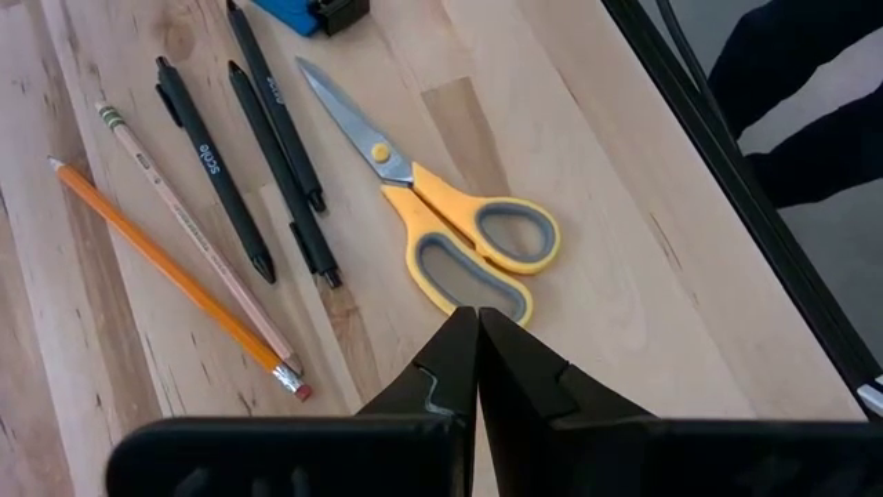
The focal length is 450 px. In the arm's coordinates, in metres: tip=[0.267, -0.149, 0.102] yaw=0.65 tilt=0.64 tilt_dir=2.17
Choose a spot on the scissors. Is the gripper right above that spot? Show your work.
Scissors: pixel (428, 200)
Going straight down, the gripper lands at: (457, 357)
Offset right in the picture ~ -0.015 m
Offset up in the picture ~ 0.081 m
Picture right, in the arm's axes = (cos(yaw), sin(yaw)) = (cos(0.65), sin(0.65)) = (0.796, 0.605)
Picture up, in the arm's axes = (-sin(yaw), cos(yaw)) = (-0.605, 0.796)
Move = offset right * picture right + offset up * picture up = -0.015 * (0.796, 0.605) + 0.081 * (-0.605, 0.796) = (-0.061, 0.055) m
Target = tip + move = (0.267, -0.149) + (-0.061, 0.055) = (0.206, -0.094) m
Distance to move = sqrt((-0.061)**2 + 0.055**2) = 0.082 m
Lined up (within 0.02 m)? 0.082 >= 0.02, so no
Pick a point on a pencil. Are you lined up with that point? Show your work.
Pencil: pixel (72, 178)
Going straight down, the gripper lands at: (457, 357)
Offset right in the picture ~ -0.202 m
Offset up in the picture ~ 0.091 m
Picture right, in the arm's axes = (cos(yaw), sin(yaw)) = (cos(0.65), sin(0.65)) = (0.796, 0.605)
Picture up, in the arm's axes = (-sin(yaw), cos(yaw)) = (-0.605, 0.796)
Move = offset right * picture right + offset up * picture up = -0.202 * (0.796, 0.605) + 0.091 * (-0.605, 0.796) = (-0.216, -0.050) m
Target = tip + move = (0.267, -0.149) + (-0.216, -0.050) = (0.051, -0.199) m
Distance to move = sqrt((-0.216)**2 + (-0.050)**2) = 0.222 m
Lined up (within 0.02 m)? 0.222 >= 0.02, so no
